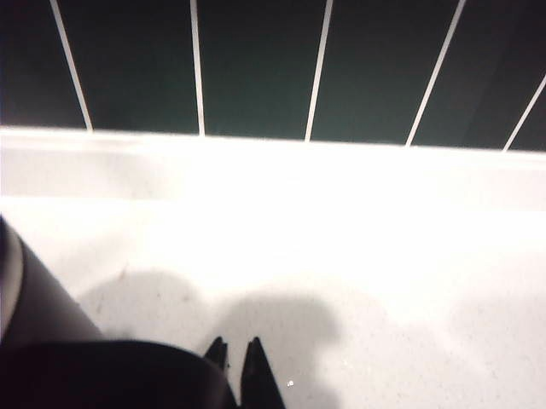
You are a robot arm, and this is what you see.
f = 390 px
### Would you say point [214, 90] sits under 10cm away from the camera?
No.

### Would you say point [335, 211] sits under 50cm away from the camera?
Yes.

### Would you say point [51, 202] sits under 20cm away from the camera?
No.

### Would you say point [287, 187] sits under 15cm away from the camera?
No.

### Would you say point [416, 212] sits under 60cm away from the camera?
Yes.

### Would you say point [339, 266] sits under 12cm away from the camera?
No.

